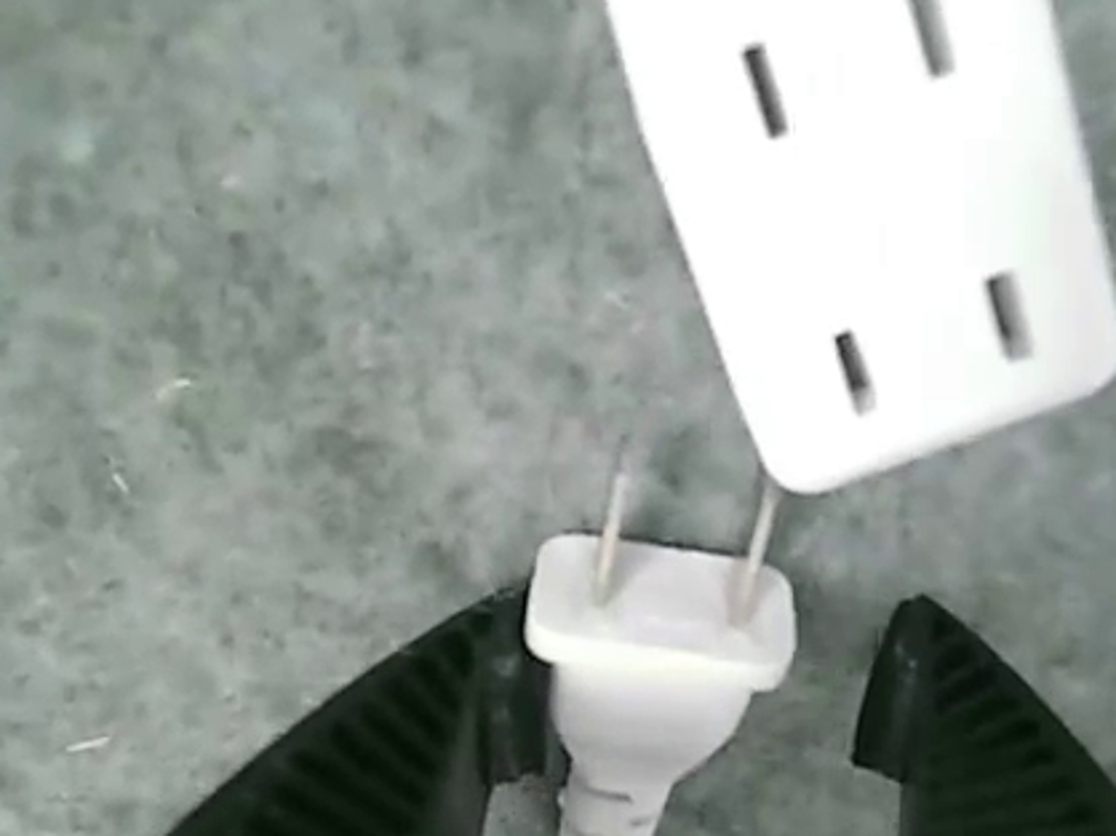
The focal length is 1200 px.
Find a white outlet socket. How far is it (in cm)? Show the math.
Location: (850, 129)
Edges: (656, 169), (1062, 54)
Size in the image = sqrt((1062 - 656)^2 + (169 - 54)^2) = 422 px
Physical size ≈ 3.0 cm
Depth = focal length * physical size / size in the image = 1200 * 3.0 / 422 = 8.5 cm
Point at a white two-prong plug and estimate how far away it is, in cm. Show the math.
Location: (660, 615)
Edges: (555, 687), (790, 655)
Size in the image = sqrt((790 - 555)^2 + (687 - 655)^2) = 237 px
Physical size ≈ 2.2 cm
Depth = focal length * physical size / size in the image = 1200 * 2.2 / 237 = 11.1 cm
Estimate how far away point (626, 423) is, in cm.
11.4
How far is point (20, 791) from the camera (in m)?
0.125
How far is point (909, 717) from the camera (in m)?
0.109
